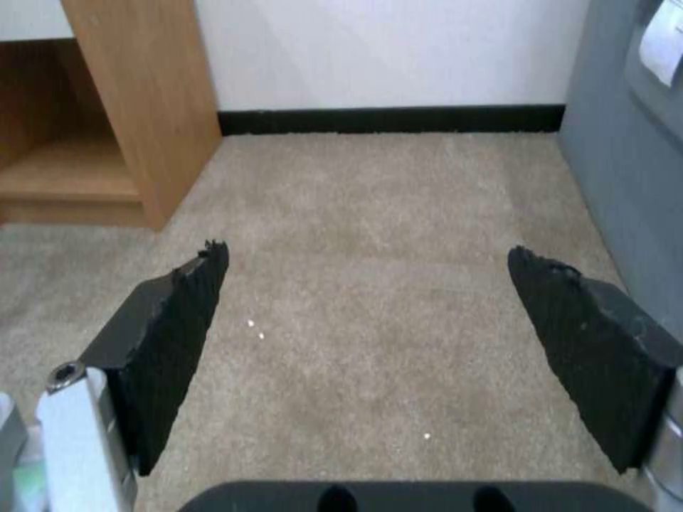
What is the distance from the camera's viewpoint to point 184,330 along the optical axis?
95mm

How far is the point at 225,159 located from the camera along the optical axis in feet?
2.784

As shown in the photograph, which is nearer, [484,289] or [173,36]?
[484,289]

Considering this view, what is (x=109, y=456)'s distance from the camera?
0.060 m

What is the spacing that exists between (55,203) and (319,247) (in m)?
0.555

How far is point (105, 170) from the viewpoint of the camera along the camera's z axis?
718mm

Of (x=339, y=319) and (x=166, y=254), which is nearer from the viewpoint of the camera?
(x=339, y=319)

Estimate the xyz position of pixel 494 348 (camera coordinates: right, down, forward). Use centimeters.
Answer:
(20.7, 9.1, 46.8)

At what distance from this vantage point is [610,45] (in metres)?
0.560

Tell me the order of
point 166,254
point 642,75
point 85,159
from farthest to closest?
point 85,159
point 166,254
point 642,75

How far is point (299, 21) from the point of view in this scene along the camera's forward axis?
0.761 meters

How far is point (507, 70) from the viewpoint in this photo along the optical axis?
756 mm

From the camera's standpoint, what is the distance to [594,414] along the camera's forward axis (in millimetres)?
85

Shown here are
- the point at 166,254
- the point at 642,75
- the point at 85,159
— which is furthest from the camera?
the point at 85,159

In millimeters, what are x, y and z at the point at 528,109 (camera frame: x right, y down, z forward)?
(429, -255, 789)

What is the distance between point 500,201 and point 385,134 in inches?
12.34

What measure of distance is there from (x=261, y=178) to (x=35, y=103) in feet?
1.822

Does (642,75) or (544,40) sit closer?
(642,75)

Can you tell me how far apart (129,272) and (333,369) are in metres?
0.414

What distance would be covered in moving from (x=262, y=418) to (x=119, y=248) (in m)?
0.435

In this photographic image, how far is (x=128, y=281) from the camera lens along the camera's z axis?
0.607 metres

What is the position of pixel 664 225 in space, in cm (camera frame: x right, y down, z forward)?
(39.2, -3.0, 41.9)

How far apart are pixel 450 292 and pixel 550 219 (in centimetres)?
24.3
